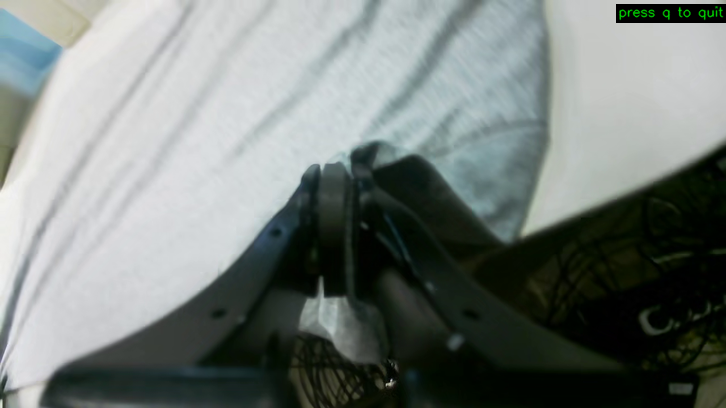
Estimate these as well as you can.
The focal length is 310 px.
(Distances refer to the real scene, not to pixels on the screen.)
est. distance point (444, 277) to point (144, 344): 5.6 centimetres
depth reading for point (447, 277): 6.8 centimetres
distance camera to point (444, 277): 6.8 centimetres
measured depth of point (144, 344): 5.0 centimetres
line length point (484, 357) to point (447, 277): 2.1 centimetres
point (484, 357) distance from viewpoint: 4.9 centimetres
